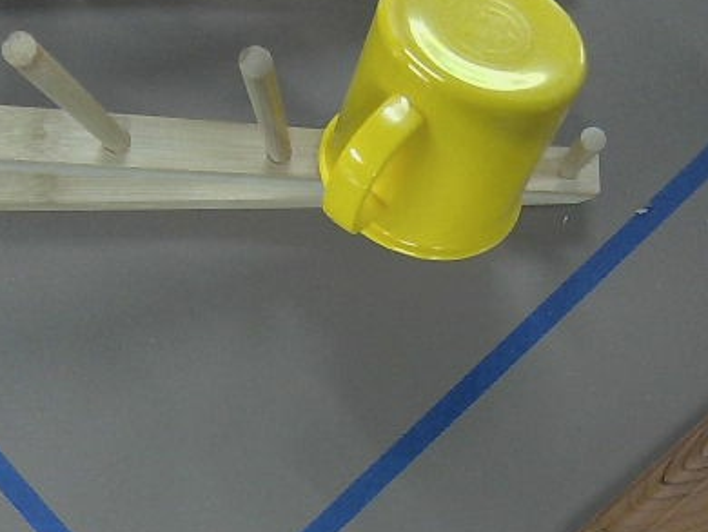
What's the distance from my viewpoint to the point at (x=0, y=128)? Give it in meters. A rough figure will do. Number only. 0.28
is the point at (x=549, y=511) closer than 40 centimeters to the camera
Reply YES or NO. YES
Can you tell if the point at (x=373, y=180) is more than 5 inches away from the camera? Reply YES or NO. YES
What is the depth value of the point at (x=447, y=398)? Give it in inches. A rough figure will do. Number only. 13
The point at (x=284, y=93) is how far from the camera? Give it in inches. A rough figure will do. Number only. 14
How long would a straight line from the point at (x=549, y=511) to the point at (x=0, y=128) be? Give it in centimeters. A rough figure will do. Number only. 25
